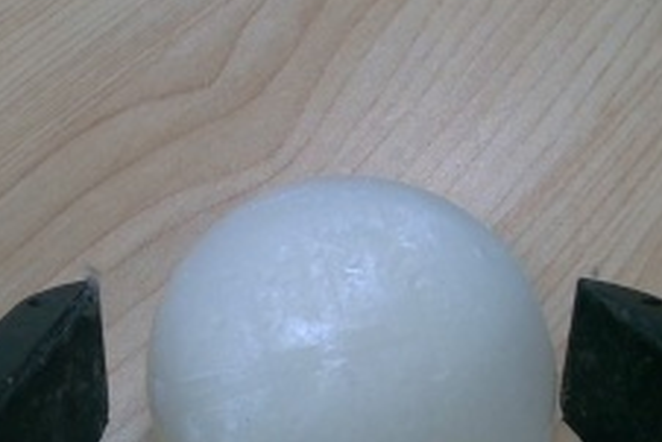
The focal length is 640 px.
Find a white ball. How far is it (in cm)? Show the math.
Location: (352, 352)
Edges: (150, 381), (552, 381)
Apparent size = 552 - 150 = 402 px
Physical size ~ 6.2 cm
Depth = focal length * physical size / apparent size = 640 * 6.2 / 402 = 9.9 cm
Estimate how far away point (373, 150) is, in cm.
14.6
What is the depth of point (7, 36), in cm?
16.0
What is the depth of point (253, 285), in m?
0.10
